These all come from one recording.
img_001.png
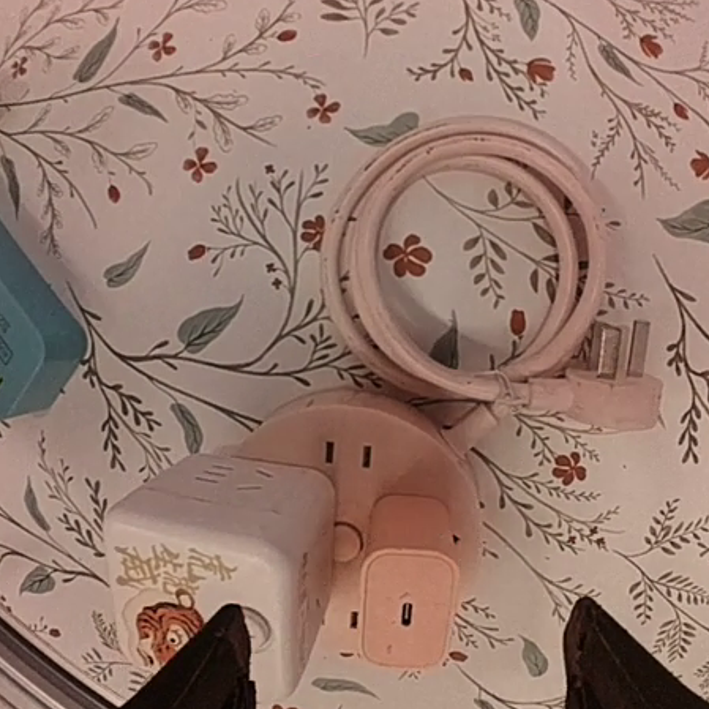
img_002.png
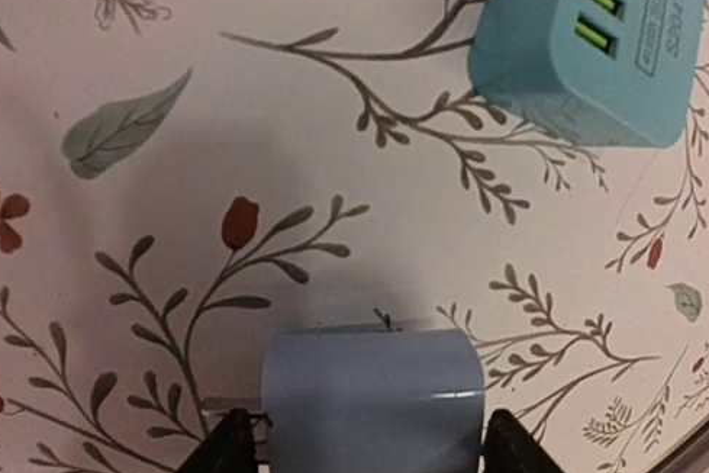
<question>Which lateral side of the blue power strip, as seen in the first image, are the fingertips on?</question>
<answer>Right</answer>
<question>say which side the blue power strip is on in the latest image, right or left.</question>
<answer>Right</answer>
